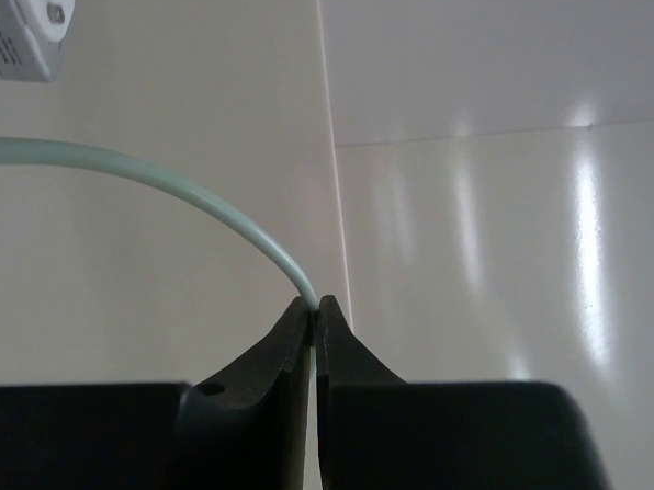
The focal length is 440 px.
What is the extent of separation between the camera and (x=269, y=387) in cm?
7.4

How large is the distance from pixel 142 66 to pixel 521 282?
0.570 meters

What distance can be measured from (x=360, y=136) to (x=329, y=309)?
464 mm

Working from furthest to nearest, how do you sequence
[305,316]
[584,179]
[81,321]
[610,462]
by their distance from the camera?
1. [610,462]
2. [584,179]
3. [81,321]
4. [305,316]

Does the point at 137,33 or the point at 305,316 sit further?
the point at 137,33

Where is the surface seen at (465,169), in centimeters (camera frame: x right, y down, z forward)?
(18.6, -10.1, 57.9)

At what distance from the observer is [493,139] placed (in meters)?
0.575

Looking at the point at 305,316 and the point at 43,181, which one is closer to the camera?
the point at 305,316

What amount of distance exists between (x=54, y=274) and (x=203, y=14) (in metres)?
0.366

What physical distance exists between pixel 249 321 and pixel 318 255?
12.7 cm

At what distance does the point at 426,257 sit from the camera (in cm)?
59.3

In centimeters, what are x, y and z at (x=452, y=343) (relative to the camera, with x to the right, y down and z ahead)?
(18.0, 14.2, 61.7)

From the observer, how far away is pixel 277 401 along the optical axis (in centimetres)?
6.6

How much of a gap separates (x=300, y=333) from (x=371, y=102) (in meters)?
0.495

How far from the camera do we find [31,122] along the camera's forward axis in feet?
1.668

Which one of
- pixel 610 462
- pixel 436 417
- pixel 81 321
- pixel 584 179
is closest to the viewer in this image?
pixel 436 417

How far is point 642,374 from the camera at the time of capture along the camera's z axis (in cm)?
65.4

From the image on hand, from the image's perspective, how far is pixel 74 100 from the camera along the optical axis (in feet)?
1.675

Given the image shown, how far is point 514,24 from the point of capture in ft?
1.809

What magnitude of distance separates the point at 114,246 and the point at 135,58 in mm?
227

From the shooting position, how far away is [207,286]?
1.852ft

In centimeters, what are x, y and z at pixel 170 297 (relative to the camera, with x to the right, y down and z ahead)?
(-20.2, 6.8, 56.0)

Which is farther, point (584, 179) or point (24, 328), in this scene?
point (584, 179)
